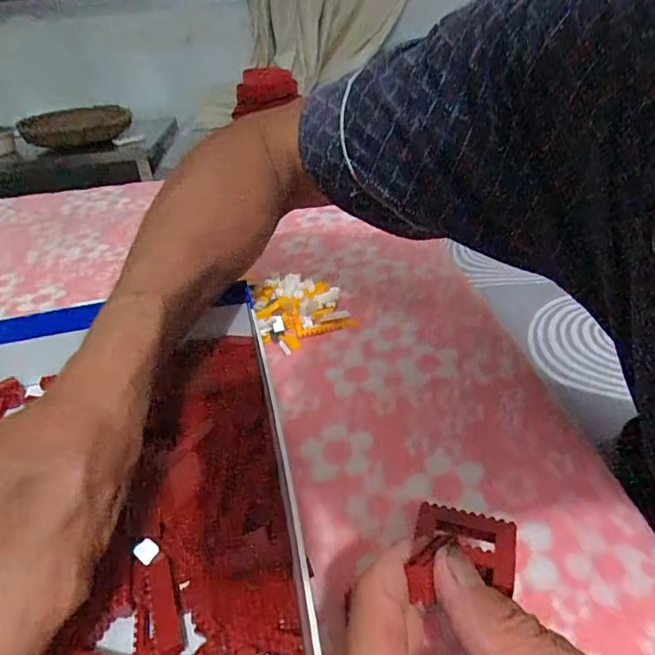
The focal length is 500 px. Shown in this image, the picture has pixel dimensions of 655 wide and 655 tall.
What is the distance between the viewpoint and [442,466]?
0.286 meters

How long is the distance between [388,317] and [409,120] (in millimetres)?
171

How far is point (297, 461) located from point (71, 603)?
146 millimetres

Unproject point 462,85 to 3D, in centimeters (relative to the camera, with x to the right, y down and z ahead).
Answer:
(7.3, -13.0, 26.7)

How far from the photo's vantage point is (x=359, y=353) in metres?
0.378

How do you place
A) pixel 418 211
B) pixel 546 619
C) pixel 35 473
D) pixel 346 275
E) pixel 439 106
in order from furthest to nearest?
1. pixel 346 275
2. pixel 418 211
3. pixel 439 106
4. pixel 546 619
5. pixel 35 473

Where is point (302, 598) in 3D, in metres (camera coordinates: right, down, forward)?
(-0.012, 0.124, 0.227)

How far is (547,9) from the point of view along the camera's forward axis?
235 mm

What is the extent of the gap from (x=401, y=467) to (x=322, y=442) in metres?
0.051

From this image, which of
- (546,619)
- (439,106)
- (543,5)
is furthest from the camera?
(439,106)

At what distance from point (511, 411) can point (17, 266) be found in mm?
542

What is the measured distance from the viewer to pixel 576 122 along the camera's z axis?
27.2cm

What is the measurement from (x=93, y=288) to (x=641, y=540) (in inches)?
19.32

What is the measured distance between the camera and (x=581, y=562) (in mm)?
231

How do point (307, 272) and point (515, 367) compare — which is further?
point (307, 272)

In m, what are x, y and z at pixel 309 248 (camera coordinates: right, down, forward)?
(-0.019, -0.087, 0.542)

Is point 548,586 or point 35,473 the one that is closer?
point 35,473

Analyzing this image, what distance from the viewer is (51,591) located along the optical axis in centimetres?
16.4

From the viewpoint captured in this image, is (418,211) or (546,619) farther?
(418,211)

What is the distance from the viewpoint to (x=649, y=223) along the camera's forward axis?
28.9cm

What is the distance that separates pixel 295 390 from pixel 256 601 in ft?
0.480

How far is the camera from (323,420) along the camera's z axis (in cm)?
32.3

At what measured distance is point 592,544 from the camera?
9.42 inches
